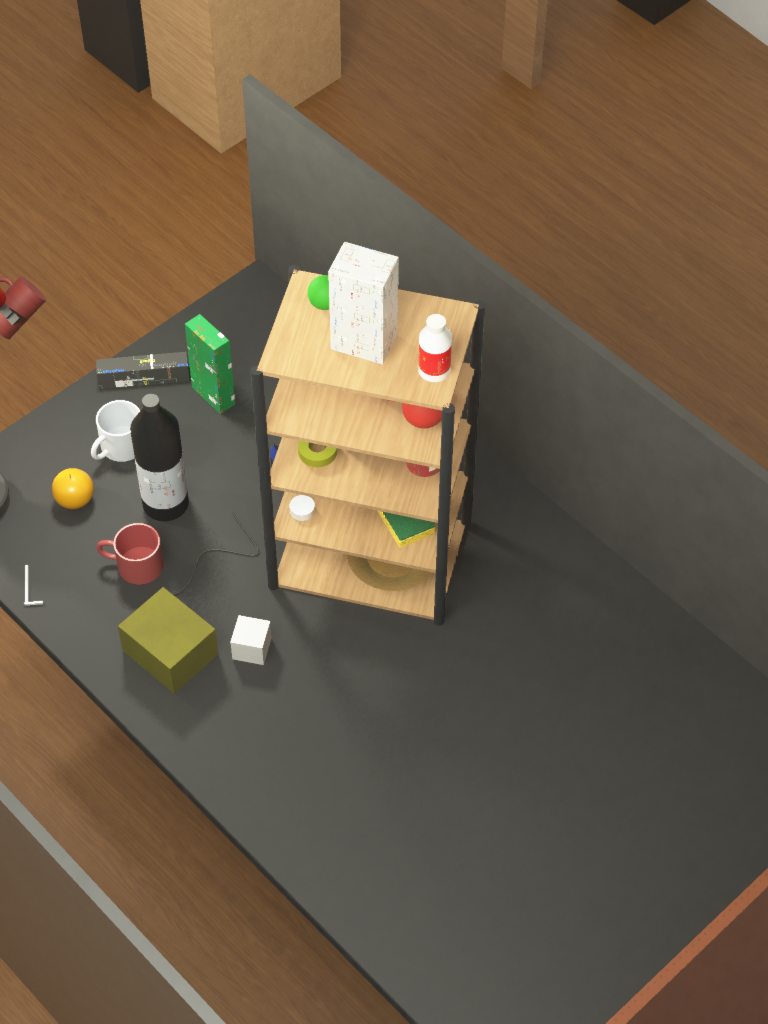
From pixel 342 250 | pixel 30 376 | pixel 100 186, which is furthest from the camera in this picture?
pixel 100 186

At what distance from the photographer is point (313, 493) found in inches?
136.10

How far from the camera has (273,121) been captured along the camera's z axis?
3.808m

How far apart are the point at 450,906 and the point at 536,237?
229.8cm

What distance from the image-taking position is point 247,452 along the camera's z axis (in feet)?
12.810

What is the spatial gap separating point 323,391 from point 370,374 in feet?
0.640

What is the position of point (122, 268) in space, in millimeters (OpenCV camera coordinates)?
(-664, -618, 5121)

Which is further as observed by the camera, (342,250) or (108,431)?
(108,431)

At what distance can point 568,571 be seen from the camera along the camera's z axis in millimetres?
3746

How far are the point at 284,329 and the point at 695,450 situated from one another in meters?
0.713

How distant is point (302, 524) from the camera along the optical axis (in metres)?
3.607

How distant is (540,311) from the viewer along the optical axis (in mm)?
3479

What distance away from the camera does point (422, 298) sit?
10.846 ft

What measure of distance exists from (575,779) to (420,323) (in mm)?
845

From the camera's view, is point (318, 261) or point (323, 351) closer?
point (323, 351)

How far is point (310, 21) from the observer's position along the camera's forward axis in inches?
207.67

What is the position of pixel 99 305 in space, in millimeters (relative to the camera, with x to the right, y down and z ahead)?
(-712, -517, 5049)
